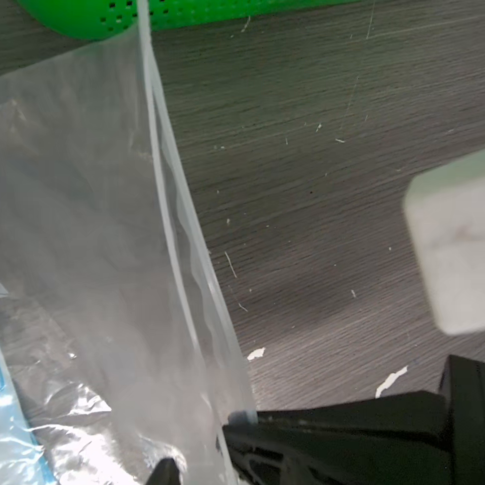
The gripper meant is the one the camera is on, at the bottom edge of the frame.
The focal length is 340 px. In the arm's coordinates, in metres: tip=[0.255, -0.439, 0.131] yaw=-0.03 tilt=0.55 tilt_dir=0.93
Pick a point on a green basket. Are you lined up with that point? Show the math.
Green basket: at (86, 19)
Where the gripper would land: (163, 376)
Error right in the picture ≈ -0.038 m
Error up in the picture ≈ 0.173 m
Picture right, in the arm's axes = (cos(yaw), sin(yaw)) = (cos(-0.03), sin(-0.03)) = (1.000, -0.030)
Picture up, in the arm's axes = (-sin(yaw), cos(yaw)) = (0.030, 1.000)
Move = error right * picture right + error up * picture up = -0.038 * (1.000, -0.030) + 0.173 * (0.030, 1.000) = (-0.033, 0.174) m
New position = tip + move = (0.255, -0.439) + (-0.033, 0.174) = (0.222, -0.265) m
Length of the move = sqrt((-0.033)^2 + 0.174^2) = 0.177 m
Lined up (within 0.02 m)? 0.177 >= 0.02, so no
